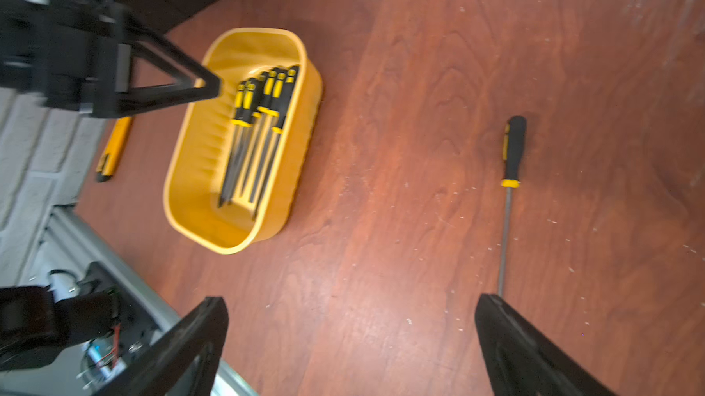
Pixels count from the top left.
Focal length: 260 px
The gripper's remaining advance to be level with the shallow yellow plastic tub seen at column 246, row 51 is 0.327 m.
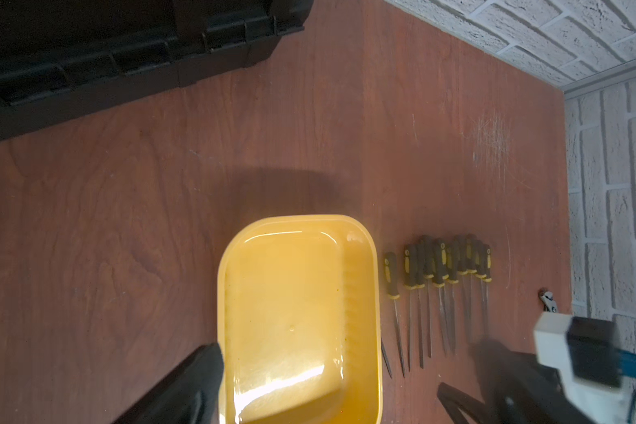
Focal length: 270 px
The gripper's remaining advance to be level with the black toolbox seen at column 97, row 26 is 0.120 m.
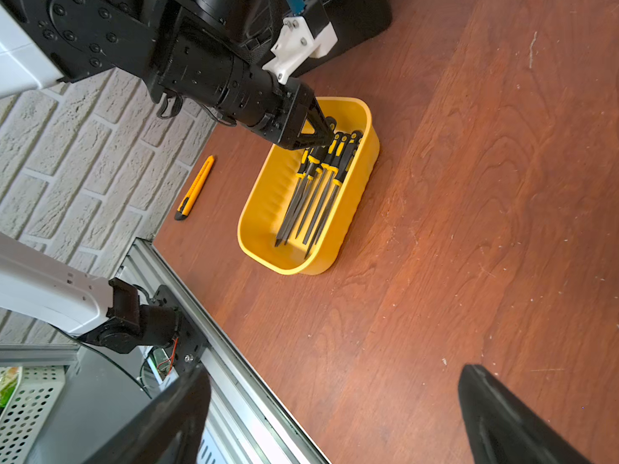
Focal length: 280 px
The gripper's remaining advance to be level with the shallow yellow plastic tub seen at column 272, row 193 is 0.375 m.
